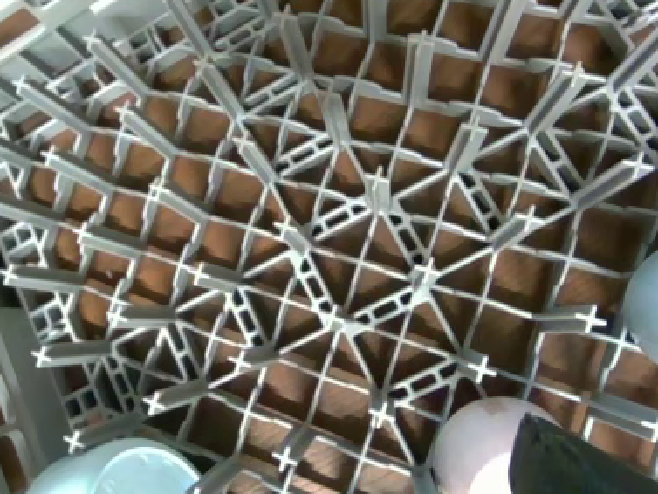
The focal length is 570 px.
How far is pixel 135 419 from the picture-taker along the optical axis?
360 millimetres

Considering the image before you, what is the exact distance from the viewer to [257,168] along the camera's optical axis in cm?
34.2

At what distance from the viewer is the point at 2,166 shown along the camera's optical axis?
0.40m

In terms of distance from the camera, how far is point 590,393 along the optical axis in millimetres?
351

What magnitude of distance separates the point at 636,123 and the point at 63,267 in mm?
390

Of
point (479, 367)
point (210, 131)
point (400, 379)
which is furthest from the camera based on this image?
point (210, 131)

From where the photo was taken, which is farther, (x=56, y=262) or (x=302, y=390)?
(x=56, y=262)

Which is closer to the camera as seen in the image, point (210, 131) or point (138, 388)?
point (138, 388)

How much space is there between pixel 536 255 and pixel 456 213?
2.05 inches

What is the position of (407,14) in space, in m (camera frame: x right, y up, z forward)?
(0.050, 0.154, 0.392)

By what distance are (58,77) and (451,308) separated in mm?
330

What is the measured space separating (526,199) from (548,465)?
0.30 m

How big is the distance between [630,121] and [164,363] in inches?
12.98

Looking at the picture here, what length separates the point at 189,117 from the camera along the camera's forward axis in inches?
15.76

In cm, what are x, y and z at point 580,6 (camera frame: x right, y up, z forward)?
(14.7, 14.3, 36.5)

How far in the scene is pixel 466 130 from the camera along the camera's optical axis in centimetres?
29.7

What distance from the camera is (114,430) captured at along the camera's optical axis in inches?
12.87

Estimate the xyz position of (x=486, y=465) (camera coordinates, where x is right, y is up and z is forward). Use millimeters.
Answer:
(67, -96, 258)

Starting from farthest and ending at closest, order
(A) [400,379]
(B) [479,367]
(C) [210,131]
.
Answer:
1. (C) [210,131]
2. (A) [400,379]
3. (B) [479,367]

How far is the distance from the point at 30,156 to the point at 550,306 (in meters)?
0.37

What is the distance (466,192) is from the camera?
36.6cm

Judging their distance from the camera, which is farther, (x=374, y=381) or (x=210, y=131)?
(x=210, y=131)

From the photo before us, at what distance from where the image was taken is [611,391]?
0.36 m
